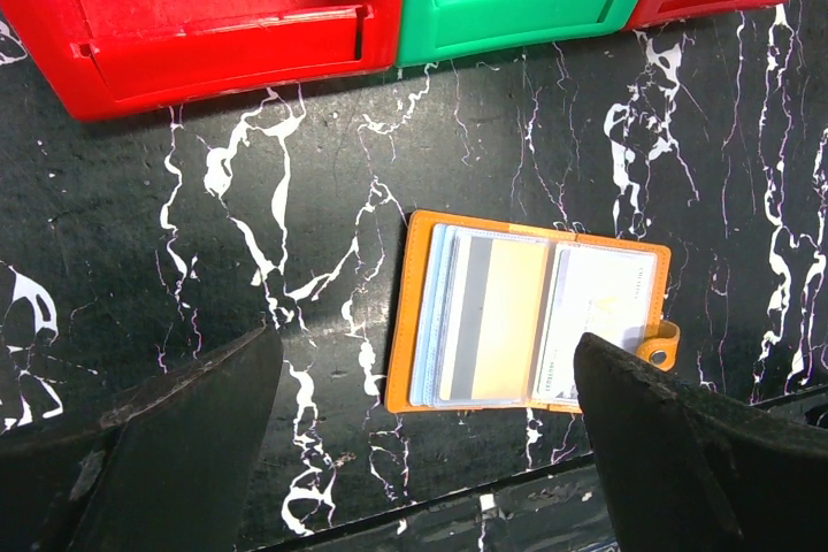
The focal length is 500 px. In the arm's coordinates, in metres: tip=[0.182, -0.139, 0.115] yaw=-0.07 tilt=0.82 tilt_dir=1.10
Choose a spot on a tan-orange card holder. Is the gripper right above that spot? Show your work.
Tan-orange card holder: pixel (661, 334)
Where the gripper would land: (346, 290)
Error right in the image ≈ 0.181 m
Error up in the image ≈ -0.033 m
Image right, in the arm's axes = (cos(yaw), sin(yaw)) = (cos(-0.07), sin(-0.07)) = (0.998, -0.070)
Image up, in the arm's axes = (-sin(yaw), cos(yaw)) = (0.070, 0.998)
Move = error right × image right + error up × image up = 0.181 × (0.998, -0.070) + (-0.033) × (0.070, 0.998) = (0.178, -0.046) m
Goal = tip + move = (0.182, -0.139) + (0.178, -0.046) = (0.360, -0.185) m
Distance to move = √(0.178² + (-0.046)²) = 0.184 m
Lined up (within 0.02 m)? 0.184 ≥ 0.02, so no
